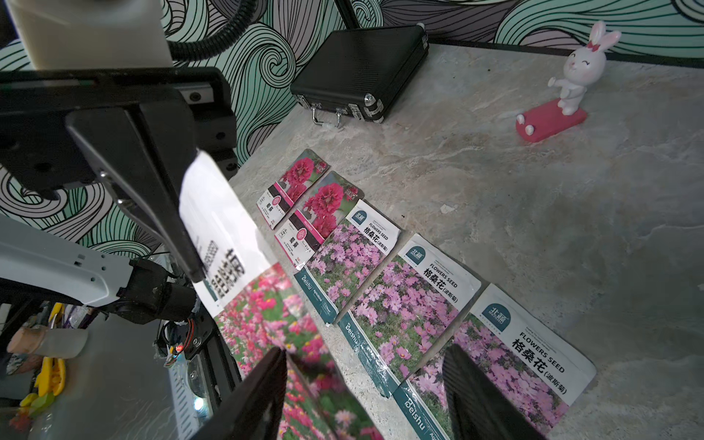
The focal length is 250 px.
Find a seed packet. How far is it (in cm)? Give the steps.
Position in the image: (275, 204)
Edge pixels: (263, 216), (318, 156)
Size in pixels = sqrt((318 - 263)**2 + (216 - 156)**2) = 81 px
Physical size ~ 17.3 cm
Depth = focal length * physical size / size in pixels = 250 * 17.3 / 81 = 53.4 cm
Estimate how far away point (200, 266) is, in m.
0.109
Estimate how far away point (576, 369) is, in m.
0.238
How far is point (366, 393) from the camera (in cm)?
30.5
